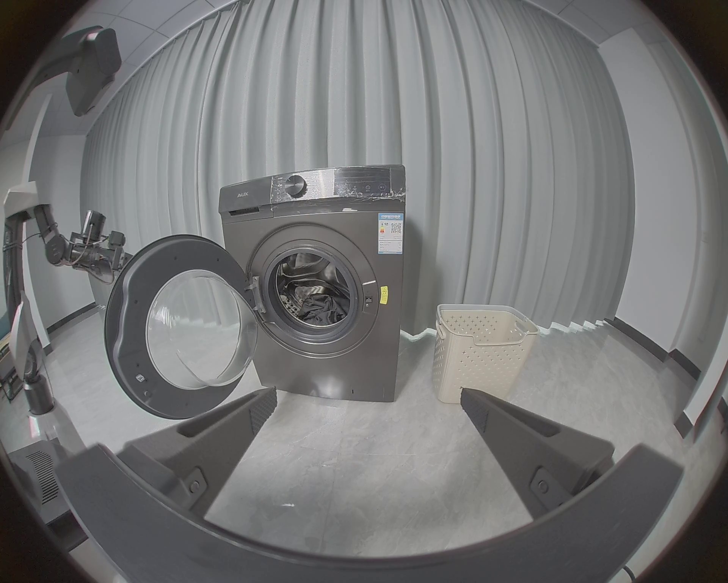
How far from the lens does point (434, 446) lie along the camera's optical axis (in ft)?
1.791

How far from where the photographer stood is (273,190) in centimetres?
50.1

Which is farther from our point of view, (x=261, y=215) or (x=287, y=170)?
(x=287, y=170)

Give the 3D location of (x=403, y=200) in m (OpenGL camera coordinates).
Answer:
(0.103, 0.239, -0.480)

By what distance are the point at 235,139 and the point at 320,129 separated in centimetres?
57.0

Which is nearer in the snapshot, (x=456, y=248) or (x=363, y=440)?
(x=363, y=440)

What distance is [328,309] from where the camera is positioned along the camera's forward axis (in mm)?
771

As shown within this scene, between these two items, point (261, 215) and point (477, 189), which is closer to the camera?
point (261, 215)

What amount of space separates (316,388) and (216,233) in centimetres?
117.5

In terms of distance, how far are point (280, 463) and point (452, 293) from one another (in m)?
1.181

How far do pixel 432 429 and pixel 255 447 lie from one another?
645 millimetres

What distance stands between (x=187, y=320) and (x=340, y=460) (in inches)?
66.30

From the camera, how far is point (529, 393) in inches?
26.82

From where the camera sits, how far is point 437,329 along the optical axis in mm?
735

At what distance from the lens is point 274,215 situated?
1.726 ft

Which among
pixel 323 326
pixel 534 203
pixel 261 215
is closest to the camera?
pixel 261 215

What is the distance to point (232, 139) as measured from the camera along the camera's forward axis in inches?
35.13

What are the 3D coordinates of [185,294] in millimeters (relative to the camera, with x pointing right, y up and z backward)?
(-1430, -23, -1244)

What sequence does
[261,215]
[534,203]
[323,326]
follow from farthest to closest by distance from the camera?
[534,203]
[323,326]
[261,215]

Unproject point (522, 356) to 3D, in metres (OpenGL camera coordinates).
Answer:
(0.600, -0.247, -0.600)

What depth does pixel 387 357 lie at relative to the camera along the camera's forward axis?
656 millimetres

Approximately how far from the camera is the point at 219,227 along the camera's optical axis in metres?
1.092

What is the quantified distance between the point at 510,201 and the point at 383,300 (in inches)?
39.50
